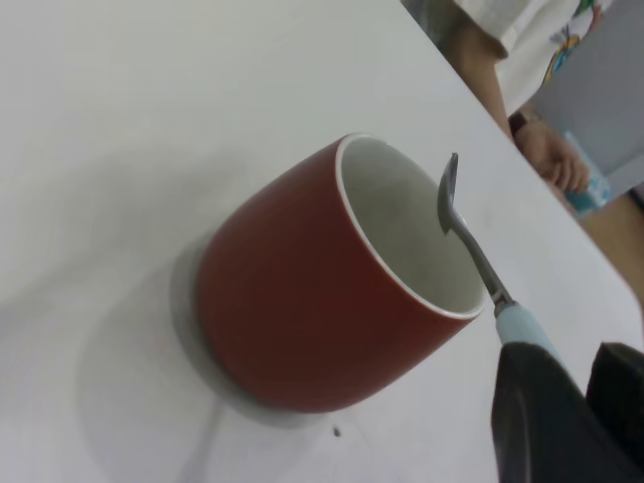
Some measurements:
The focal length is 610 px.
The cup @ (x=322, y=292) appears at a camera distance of 0.21 meters.
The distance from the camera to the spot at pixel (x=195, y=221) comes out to 0.28 meters.
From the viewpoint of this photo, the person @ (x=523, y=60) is 1.10 meters away.
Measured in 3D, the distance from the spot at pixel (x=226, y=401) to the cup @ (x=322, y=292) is 0.07 meters.
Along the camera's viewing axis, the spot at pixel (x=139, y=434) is 0.21 meters out.
